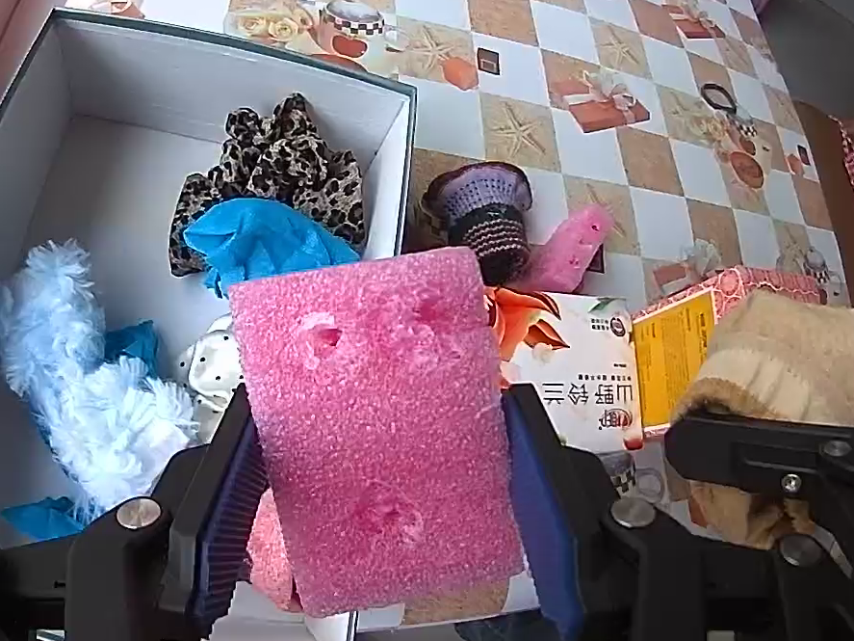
the pink sponge at (369, 365) span across (cm)	4
camera range to the pink sponge at (369, 365) (cm)	10
